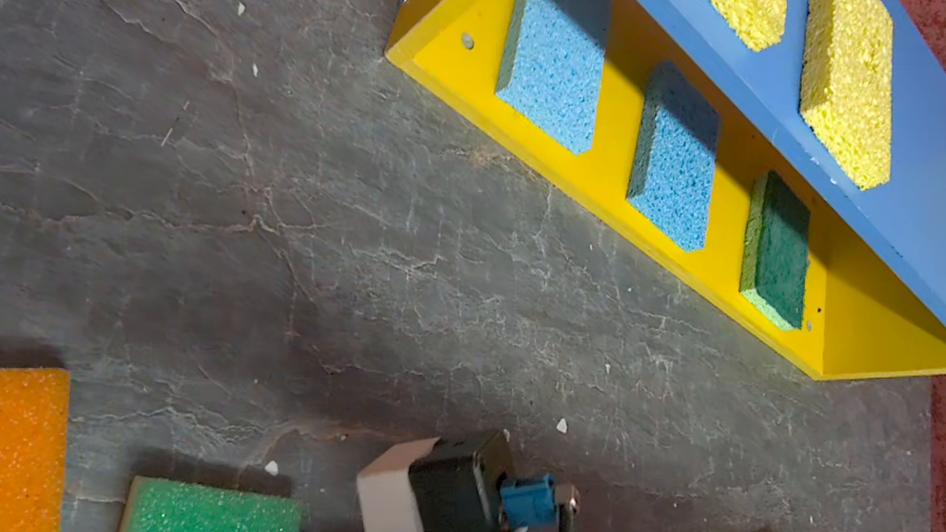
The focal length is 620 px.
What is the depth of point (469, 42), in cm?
38.2
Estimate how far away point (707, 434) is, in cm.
49.2
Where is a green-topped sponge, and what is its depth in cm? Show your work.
Position in the image: (777, 241)
Opposite edges: (770, 320), (784, 181)
Size in the image = √((784 - 770)² + (320 - 181)²) = 140 px
Physical size ≈ 12.2 cm
Depth = focal length · physical size / size in the image = 620 · 12.2 / 140 = 54.0 cm
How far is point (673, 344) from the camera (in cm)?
48.2
